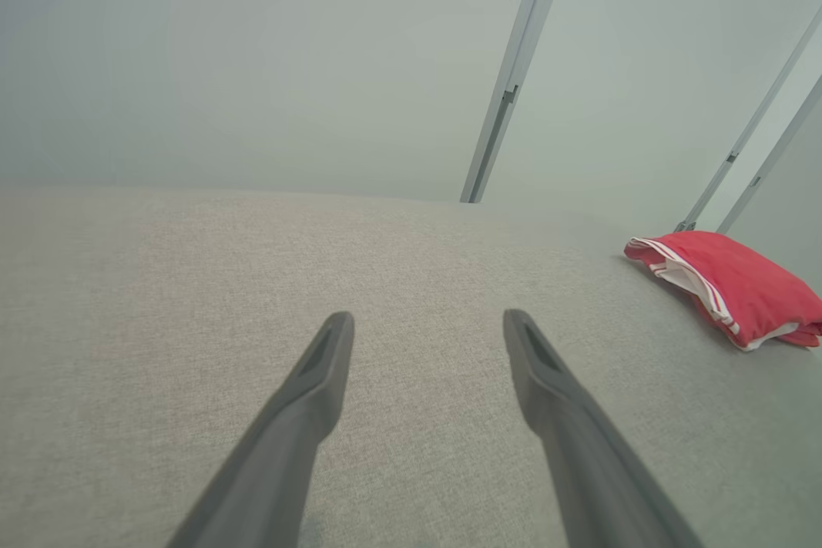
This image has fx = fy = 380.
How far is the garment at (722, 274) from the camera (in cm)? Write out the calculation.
Actual span ≈ 20.0 cm
Edges: (671, 233), (811, 347)
Span in the image = √((811 - 671)² + (347 - 233)²) = 181 px
Depth = focal length × actual span / span in the image = 380 × 20.0 / 181 = 42.0 cm
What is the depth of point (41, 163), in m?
0.50
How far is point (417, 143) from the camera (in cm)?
74.1
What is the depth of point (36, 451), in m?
0.14
